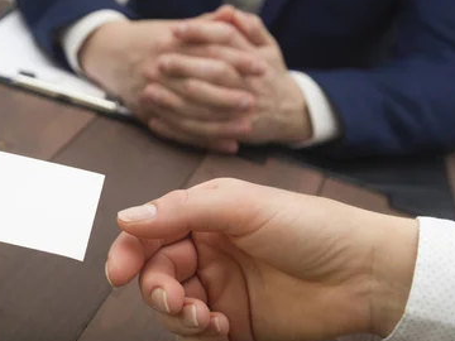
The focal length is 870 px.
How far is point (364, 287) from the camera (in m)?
0.452
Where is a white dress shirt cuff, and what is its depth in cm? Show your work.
Location: (316, 111)
Edge pixels: (305, 73), (325, 142)
Size in the image = sqrt((325 - 305)^2 + (142 - 73)^2) = 72 px
True size ≈ 5.0 cm
Depth = focal length * true size / size in the image = 870 * 5.0 / 72 = 60.4 cm
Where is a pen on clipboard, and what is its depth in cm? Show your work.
Location: (68, 94)
Edge pixels: (13, 78), (130, 114)
Size in the image = sqrt((130 - 13)^2 + (114 - 78)^2) = 122 px
True size ≈ 8.8 cm
Depth = focal length * true size / size in the image = 870 * 8.8 / 122 = 62.8 cm
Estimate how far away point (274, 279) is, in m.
0.471
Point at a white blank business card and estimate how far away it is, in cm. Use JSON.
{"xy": [4, 198], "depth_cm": 43.5}
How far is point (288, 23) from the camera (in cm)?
69.3
